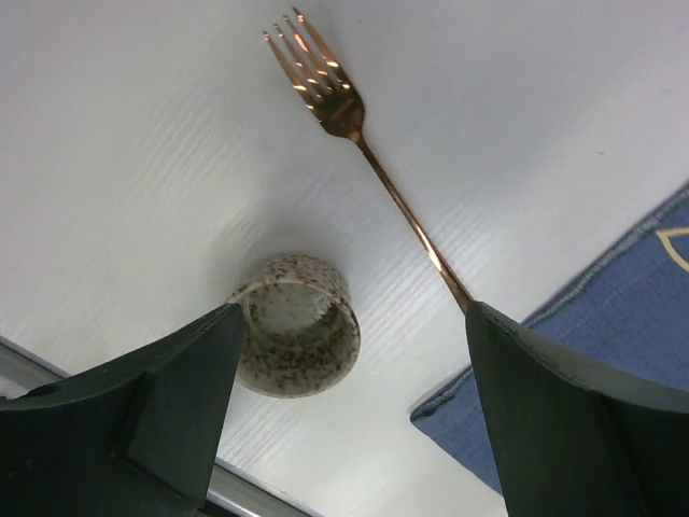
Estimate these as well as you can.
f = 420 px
What's nearer the camera in this picture, the surface at (x=571, y=463) or the speckled cup at (x=296, y=336)? Answer in a sentence.
=> Comparing how far the surface at (x=571, y=463) and the speckled cup at (x=296, y=336) are from the camera, the nearer is the surface at (x=571, y=463).
Which has the larger depth value, the copper fork at (x=355, y=119) or the surface at (x=201, y=427)? Answer in a sentence.
=> Comparing the surface at (x=201, y=427) and the copper fork at (x=355, y=119), the more distant object is the copper fork at (x=355, y=119).
Distance from camera to the surface at (x=425, y=423): does it exceed 20 centimeters? Reply YES or NO.
=> YES.
Which is closer: the surface at (x=72, y=192), the surface at (x=582, y=311)? Answer in a sentence.
=> In the depth comparison of the surface at (x=72, y=192) and the surface at (x=582, y=311), the closer one is the surface at (x=72, y=192).
Find the depth of the surface at (x=272, y=334). (in centimetres) Answer in a sentence.
=> The camera sees the surface at (x=272, y=334) at a depth of 24.5 centimeters.
What's the depth to the surface at (x=52, y=89) in centimetres? Tell me briefly.
=> The surface at (x=52, y=89) sits 19.5 centimeters from the camera.
